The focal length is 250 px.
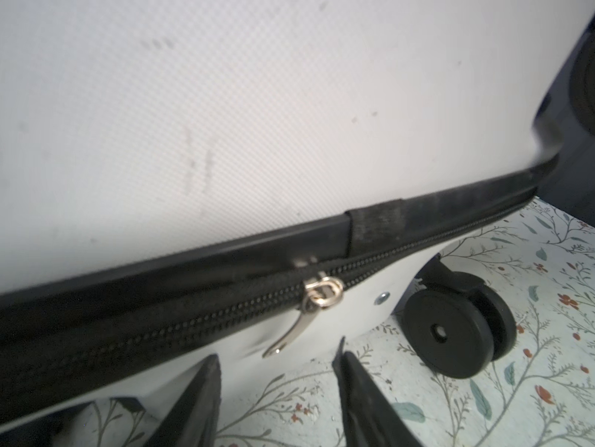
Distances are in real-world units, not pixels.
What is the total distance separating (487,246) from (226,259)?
1.250 ft

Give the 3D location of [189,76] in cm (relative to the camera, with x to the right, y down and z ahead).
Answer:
(-1.8, -2.3, 4.0)

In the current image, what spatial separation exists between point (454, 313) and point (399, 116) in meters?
0.151

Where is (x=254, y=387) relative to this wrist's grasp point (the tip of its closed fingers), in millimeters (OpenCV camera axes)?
(-20, 45, 62)

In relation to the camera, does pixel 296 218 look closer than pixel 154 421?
Yes

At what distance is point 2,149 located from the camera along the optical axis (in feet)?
0.113

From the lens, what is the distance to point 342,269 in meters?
0.080

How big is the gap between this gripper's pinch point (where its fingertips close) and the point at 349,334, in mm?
105

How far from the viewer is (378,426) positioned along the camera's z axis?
0.063 metres

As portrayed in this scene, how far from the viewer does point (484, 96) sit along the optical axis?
0.081 meters

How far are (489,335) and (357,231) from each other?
14.5cm

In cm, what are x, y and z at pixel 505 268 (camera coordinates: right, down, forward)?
(24.4, 4.9, 31.3)

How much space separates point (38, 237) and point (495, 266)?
0.389 m

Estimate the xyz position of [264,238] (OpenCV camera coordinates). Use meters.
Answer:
(-0.009, 0.004, 0.063)

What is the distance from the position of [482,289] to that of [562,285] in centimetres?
23.2

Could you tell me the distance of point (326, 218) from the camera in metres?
0.073

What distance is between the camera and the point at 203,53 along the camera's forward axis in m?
0.039

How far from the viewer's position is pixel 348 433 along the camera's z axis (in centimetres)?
8.4

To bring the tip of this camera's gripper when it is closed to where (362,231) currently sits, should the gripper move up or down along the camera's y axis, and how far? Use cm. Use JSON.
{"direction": "up", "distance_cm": 4.9}

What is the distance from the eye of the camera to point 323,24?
1.81 inches

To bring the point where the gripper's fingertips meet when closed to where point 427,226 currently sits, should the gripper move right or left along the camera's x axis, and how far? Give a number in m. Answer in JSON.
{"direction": "right", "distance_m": 0.054}

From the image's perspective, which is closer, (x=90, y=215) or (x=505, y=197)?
(x=90, y=215)

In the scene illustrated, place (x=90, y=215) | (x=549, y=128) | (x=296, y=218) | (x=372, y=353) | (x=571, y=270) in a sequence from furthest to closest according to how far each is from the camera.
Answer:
(x=571, y=270) > (x=372, y=353) > (x=549, y=128) > (x=296, y=218) > (x=90, y=215)

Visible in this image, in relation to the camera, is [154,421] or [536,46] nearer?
[536,46]

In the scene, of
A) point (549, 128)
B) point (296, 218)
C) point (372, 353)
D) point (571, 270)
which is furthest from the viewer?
point (571, 270)

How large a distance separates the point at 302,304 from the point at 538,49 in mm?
102

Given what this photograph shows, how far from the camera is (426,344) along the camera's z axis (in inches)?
7.59
